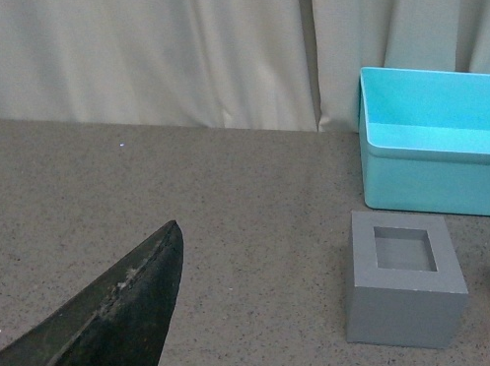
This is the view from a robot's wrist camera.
For alignment with the square-recess cube at pixel (402, 278), is a rightward move of the end effector required? Answer yes or no. -> yes
Quick check: fingertips to the square-recess cube at pixel (402, 278), along the approach axis, how far in centimeters? No need to be exact. -> 15 cm forward.
Homework: in the wrist camera image, how far above or below the gripper axis is the square-recess cube at pixel (402, 278) in centimeters? No need to be exact. -> Offset is 18 cm down.
